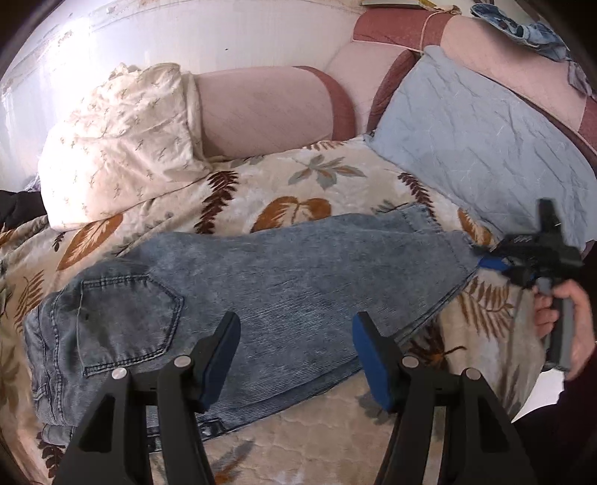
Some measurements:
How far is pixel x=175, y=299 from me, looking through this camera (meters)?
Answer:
0.217 m.
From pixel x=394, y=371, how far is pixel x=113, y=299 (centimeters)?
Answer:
26.4 cm.
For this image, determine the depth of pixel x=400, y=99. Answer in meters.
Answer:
0.452 m.
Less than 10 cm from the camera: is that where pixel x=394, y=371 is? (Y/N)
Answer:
Y.
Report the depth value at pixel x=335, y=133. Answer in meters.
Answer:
0.565 m.
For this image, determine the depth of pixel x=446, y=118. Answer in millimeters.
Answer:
376 mm.
